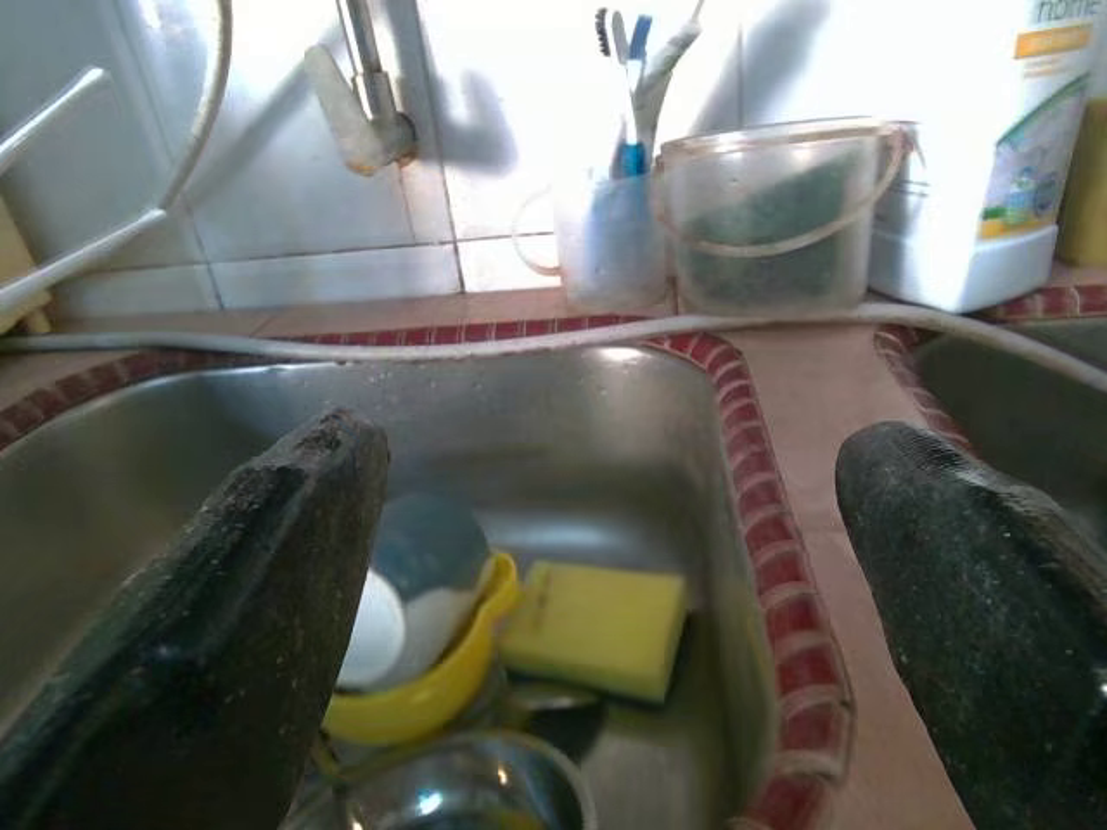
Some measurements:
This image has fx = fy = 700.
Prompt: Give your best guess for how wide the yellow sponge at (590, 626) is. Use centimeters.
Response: about 8.6 centimeters

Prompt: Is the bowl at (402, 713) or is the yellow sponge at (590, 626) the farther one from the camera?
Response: the yellow sponge

